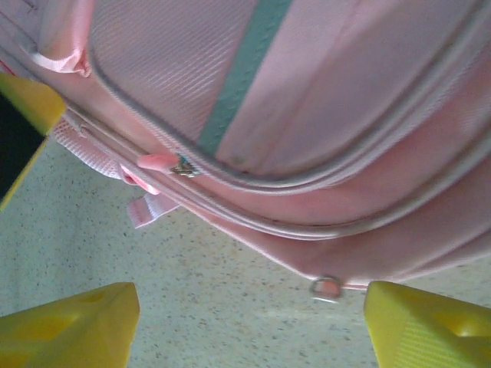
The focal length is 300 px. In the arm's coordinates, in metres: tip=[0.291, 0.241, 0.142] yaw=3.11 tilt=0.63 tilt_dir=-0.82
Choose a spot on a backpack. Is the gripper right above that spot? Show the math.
Backpack: pixel (278, 149)
Where the gripper would land: (300, 259)
Gap right in the picture ≈ -0.001 m
Gap up in the picture ≈ 0.048 m
Picture right, in the arm's axes = (cos(yaw), sin(yaw)) = (cos(3.11), sin(3.11)) = (-1.000, 0.032)
Picture up, in the arm's axes = (-sin(yaw), cos(yaw)) = (-0.032, -1.000)
Move = gap right · picture right + gap up · picture up = -0.001 · (-1.000, 0.032) + 0.048 · (-0.032, -1.000) = (-0.001, -0.048) m
New position = tip + move = (0.291, 0.241) + (-0.001, -0.048) = (0.290, 0.193) m
Length of the move = √((-0.001)² + (-0.048)²) = 0.048 m
Lined up (within 0.02 m)? 0.048 ≥ 0.02, so no
